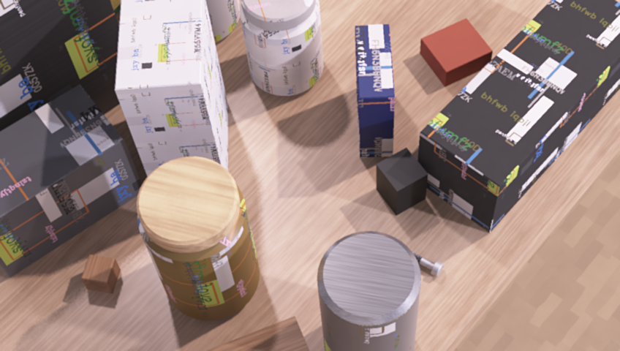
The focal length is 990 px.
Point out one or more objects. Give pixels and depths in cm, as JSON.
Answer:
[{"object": "jar", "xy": [199, 237], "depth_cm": 63.9}, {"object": "block", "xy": [101, 273], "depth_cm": 74.6}, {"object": "can", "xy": [368, 294], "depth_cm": 61.6}, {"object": "box", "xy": [374, 90], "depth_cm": 74.3}]

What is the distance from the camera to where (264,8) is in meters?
0.768

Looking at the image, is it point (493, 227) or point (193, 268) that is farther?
point (493, 227)

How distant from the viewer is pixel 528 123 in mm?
735

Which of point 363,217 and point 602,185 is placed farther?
point 602,185

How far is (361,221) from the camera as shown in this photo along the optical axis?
78.1 centimetres

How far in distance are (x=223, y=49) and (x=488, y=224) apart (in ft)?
0.943

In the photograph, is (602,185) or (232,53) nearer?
(232,53)

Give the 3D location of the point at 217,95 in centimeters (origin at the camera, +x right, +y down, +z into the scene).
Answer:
(-7.2, -6.3, 77.3)

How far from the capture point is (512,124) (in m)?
0.735

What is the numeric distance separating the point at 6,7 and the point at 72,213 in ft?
0.545

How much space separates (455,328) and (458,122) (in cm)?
15.3

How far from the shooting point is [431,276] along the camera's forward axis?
75.3cm

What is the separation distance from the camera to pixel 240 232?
26.16 inches

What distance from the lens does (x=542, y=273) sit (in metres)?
1.649

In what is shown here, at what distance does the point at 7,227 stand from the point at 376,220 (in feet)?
0.920

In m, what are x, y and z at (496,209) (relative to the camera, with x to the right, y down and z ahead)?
(0.141, 0.026, 0.742)

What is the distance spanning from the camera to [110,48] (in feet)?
2.616
